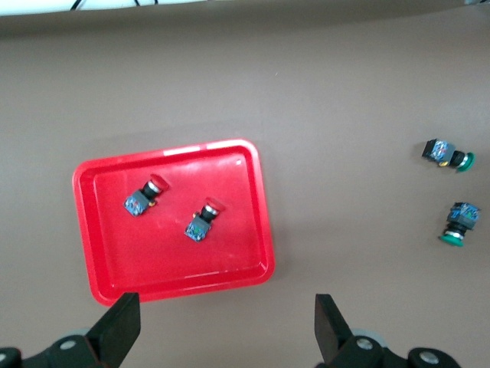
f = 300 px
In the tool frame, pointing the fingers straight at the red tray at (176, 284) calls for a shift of 0.122 meters to the left and 0.150 meters down.
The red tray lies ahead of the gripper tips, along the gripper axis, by 0.373 meters.
